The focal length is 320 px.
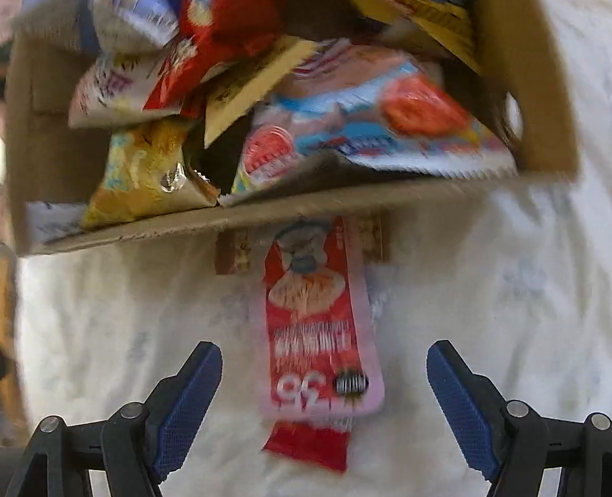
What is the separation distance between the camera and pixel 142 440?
6.3cm

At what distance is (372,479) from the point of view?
127 millimetres

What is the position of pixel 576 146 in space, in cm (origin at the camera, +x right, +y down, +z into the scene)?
(7.8, -3.2, 6.5)

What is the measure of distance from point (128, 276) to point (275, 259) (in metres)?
0.126

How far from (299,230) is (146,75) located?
127 mm

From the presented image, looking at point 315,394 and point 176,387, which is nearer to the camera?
point 176,387

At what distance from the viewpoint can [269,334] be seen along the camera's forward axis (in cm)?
14.7

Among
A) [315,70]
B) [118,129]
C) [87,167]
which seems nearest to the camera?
[315,70]

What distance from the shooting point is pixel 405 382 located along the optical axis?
138 millimetres

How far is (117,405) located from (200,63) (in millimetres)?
227

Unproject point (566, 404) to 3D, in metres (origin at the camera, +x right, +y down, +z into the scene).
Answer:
(0.128, 0.077, 0.104)

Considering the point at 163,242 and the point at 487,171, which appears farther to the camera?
the point at 163,242

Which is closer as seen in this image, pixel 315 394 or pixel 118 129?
pixel 315 394

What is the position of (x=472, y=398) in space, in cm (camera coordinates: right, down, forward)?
(4.5, 4.1, 7.2)

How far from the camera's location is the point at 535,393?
0.370ft

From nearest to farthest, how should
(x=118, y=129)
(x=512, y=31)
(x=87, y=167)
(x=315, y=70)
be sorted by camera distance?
(x=512, y=31), (x=315, y=70), (x=118, y=129), (x=87, y=167)

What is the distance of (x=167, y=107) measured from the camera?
13.3 centimetres

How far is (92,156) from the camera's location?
0.206m

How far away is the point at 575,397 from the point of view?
103mm

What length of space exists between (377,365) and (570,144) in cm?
11.3

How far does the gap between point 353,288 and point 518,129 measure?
10.4 centimetres

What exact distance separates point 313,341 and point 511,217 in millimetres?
117

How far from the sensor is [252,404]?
0.159 m
